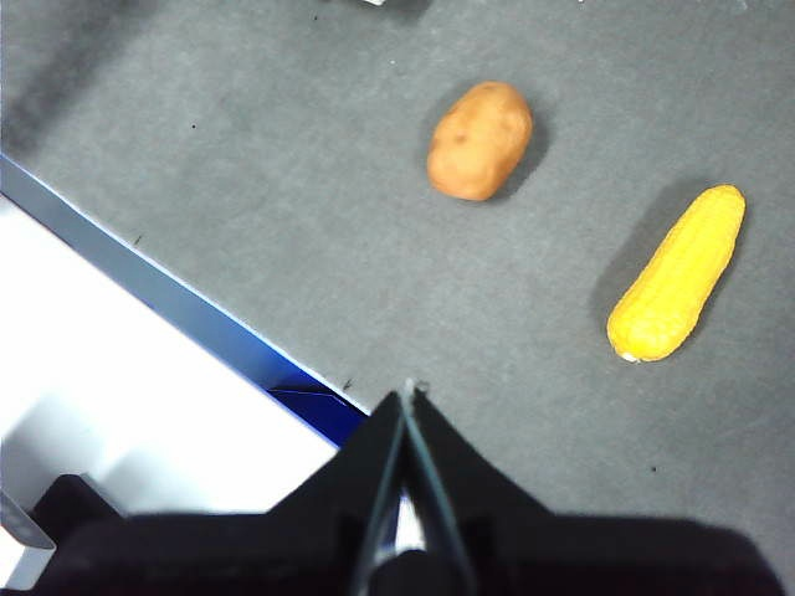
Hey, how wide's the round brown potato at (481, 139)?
~6.3cm

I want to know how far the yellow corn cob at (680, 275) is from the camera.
~34.3cm

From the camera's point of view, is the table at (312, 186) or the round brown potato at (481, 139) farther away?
the table

